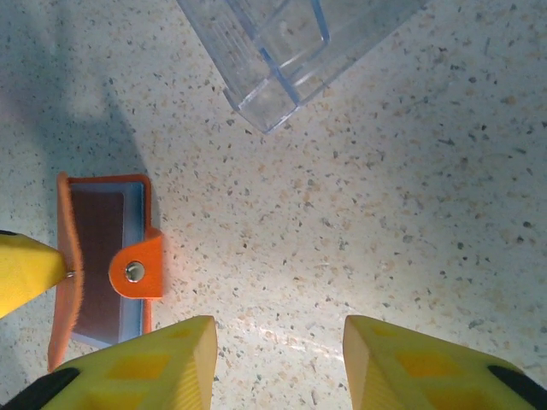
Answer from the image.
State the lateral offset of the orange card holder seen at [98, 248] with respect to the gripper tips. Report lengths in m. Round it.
0.11 m left
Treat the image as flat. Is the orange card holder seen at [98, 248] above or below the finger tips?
above
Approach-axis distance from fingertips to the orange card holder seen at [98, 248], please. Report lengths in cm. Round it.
10 cm
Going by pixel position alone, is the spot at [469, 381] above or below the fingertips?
below
